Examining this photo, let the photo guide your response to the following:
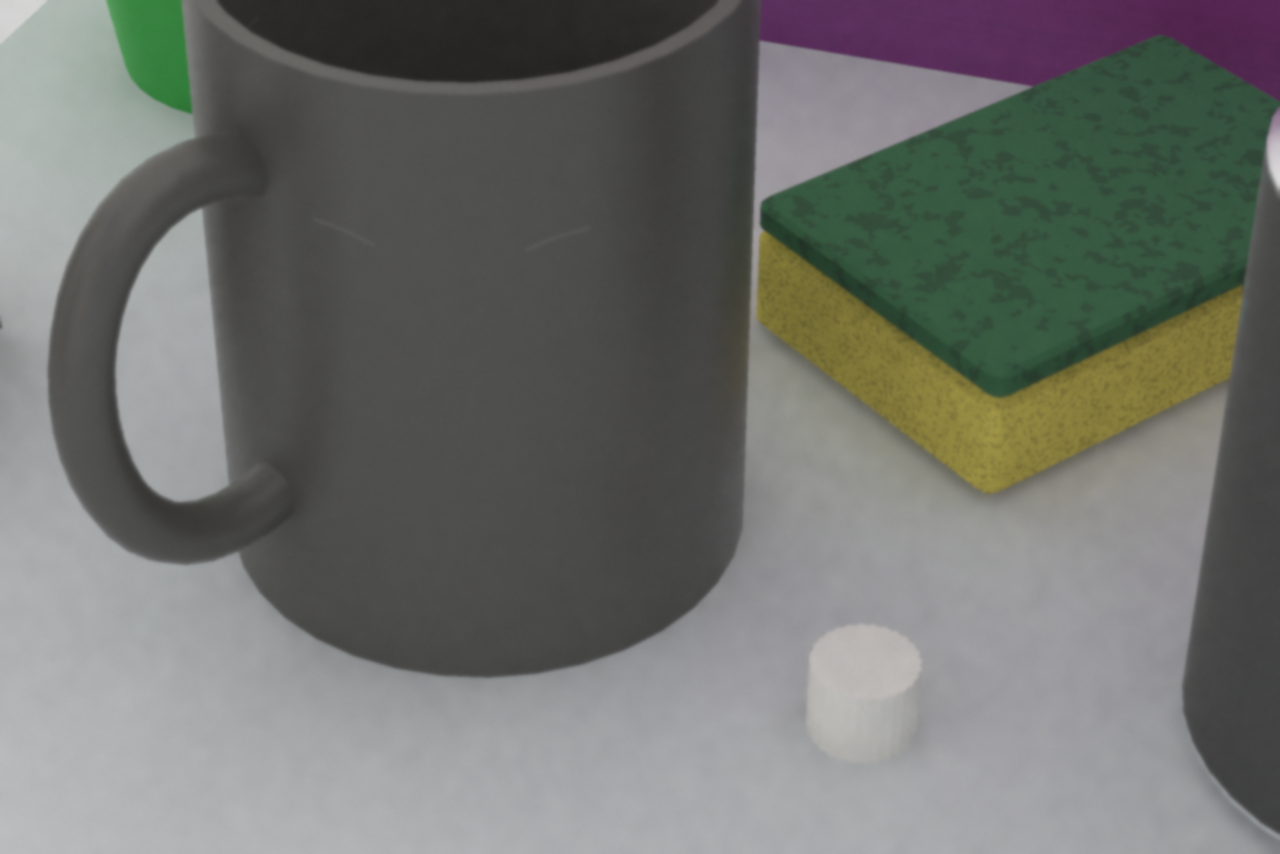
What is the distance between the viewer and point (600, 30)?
0.51m

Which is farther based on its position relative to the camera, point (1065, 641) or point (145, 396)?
point (145, 396)

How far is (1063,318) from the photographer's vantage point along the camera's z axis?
521mm

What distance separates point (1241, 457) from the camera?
436 mm

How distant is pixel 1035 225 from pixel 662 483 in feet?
0.34

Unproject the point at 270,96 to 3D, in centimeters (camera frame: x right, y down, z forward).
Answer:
(-5.2, -4.7, 43.4)

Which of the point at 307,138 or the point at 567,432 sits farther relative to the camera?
the point at 567,432

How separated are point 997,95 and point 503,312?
0.21m

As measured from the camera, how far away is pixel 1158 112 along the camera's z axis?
1.883ft

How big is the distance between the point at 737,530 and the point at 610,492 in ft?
0.15

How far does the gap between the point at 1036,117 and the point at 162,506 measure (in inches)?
7.68

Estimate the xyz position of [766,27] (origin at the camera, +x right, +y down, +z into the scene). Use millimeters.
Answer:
(27, -84, 645)

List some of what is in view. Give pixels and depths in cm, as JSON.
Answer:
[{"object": "mug", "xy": [448, 319], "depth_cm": 44.7}, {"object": "cap", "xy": [863, 693], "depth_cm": 46.8}]

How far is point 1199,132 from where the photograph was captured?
569 millimetres

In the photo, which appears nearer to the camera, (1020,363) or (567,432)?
(567,432)

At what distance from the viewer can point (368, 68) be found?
0.51 m

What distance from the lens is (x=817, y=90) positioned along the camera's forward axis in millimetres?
632

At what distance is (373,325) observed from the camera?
0.45m
